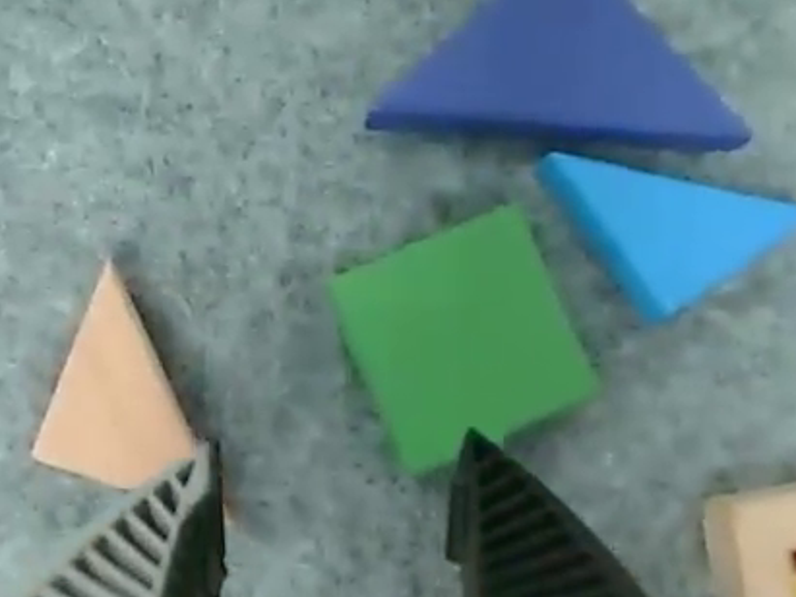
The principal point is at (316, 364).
x, y, z in inches of the green square relative to the camera (x right, y up, z backward)?
Answer: (1.0, 0.2, -5.7)
